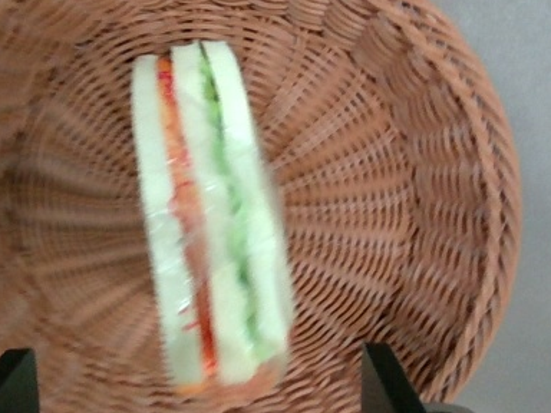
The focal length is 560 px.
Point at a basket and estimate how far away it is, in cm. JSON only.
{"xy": [413, 108], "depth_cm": 27.0}
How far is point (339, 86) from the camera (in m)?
0.282
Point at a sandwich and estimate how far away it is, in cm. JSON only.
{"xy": [211, 227], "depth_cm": 20.6}
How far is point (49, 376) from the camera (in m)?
0.300
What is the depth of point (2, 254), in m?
0.294
